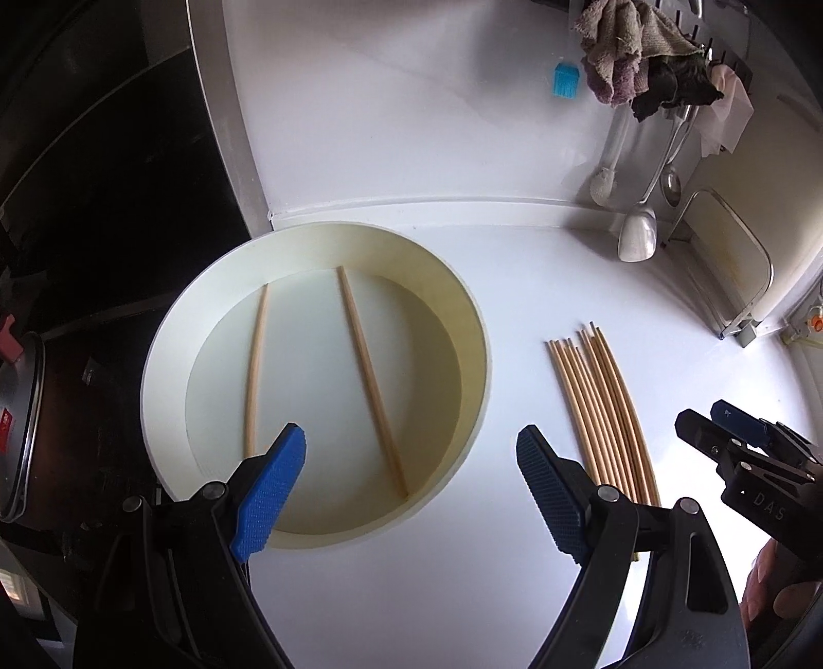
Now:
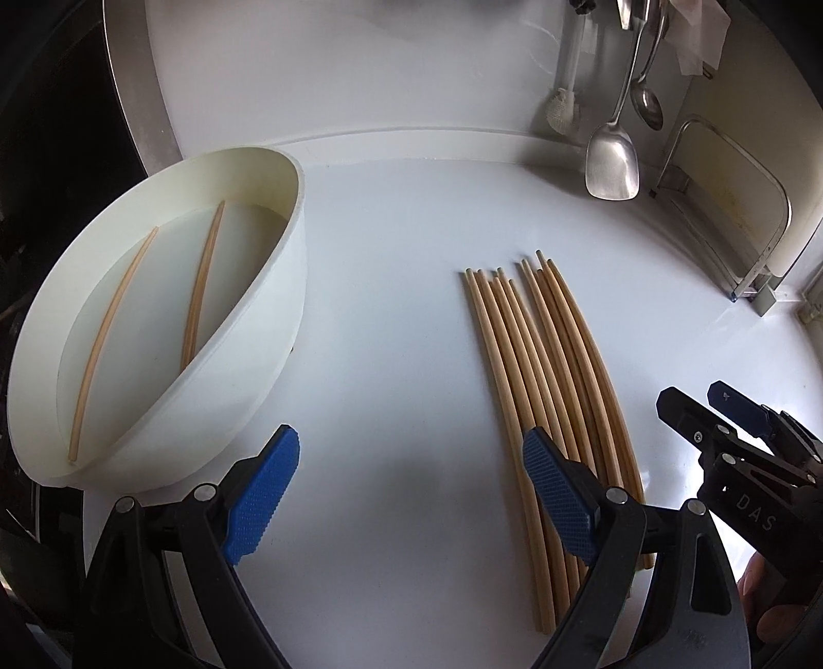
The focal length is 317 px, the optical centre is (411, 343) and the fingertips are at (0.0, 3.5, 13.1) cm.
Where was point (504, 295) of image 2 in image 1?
[574, 359]
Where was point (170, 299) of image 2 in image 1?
[325, 346]
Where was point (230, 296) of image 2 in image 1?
[399, 352]
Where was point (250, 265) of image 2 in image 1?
[405, 327]
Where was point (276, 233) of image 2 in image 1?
[413, 301]
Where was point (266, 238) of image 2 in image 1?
[403, 304]
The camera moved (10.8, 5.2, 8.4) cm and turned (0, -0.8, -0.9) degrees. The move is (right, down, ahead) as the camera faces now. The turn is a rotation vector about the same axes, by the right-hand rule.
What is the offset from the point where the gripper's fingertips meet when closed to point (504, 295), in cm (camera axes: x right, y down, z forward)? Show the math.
Match in image 1: (574, 359)
Lens distortion: too large to triangulate
Depth: about 20.9 cm
Right of the camera: about 6.4 cm
Down from the camera: about -3.3 cm
From the fingertips = (right, down, depth) - fingertips = (6.4, -3.3, 20.9) - (0.0, 3.5, 13.1) = (6.4, -6.8, 7.8) cm
Would the fingertips close on that exact spot? no
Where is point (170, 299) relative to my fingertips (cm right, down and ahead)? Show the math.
Match in image 1: (325, 346)
Lens distortion: too large to triangulate
Depth: about 17.8 cm
Right of the camera: about -17.4 cm
Down from the camera: about -3.1 cm
From the fingertips = (right, down, depth) - fingertips = (-17.4, -3.1, 17.8) - (0.0, 3.5, 13.1) = (-17.4, -6.6, 4.7) cm
Would the fingertips close on that exact spot? no
